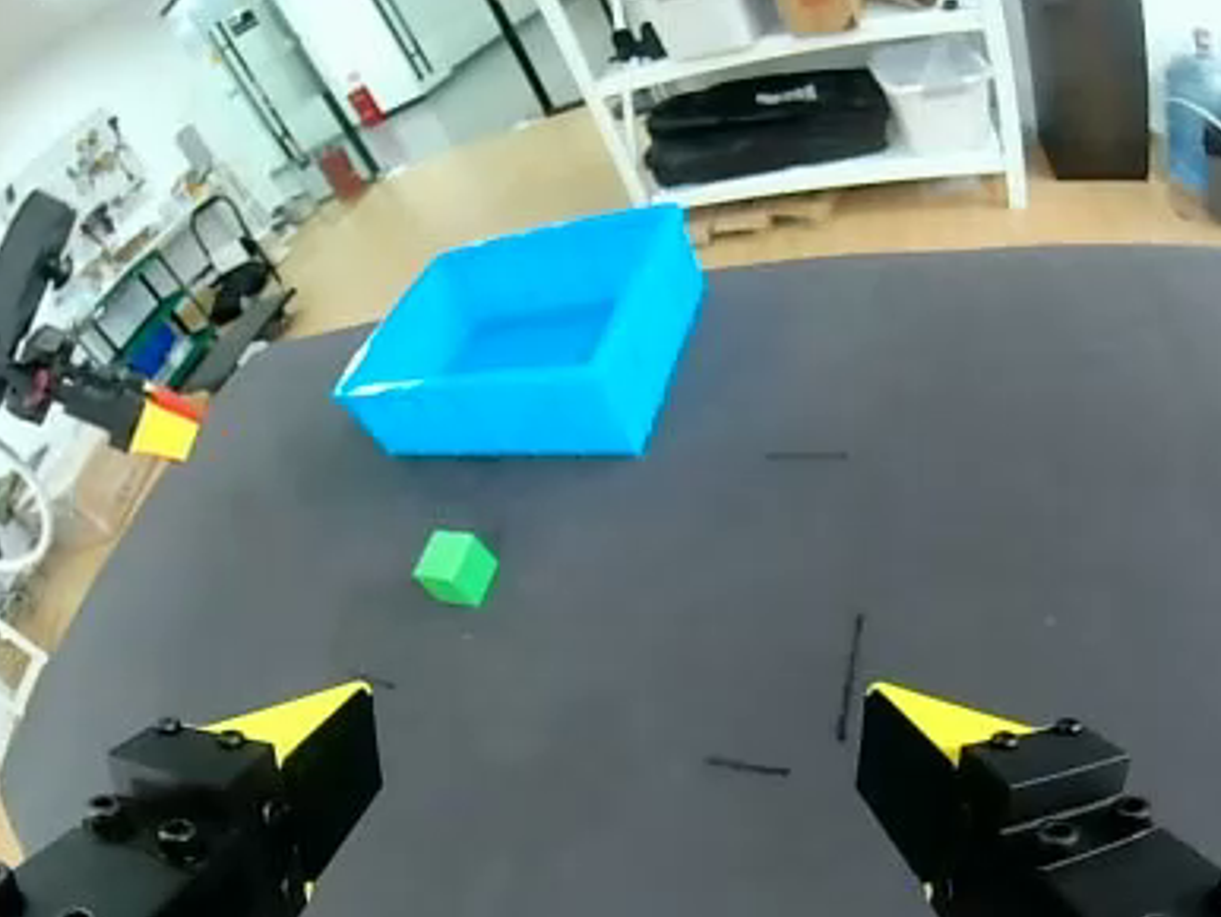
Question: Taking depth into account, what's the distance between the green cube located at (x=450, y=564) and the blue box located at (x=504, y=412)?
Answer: 0.098 metres

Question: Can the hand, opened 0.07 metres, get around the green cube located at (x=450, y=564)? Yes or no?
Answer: yes

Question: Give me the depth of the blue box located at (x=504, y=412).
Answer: 0.394 metres

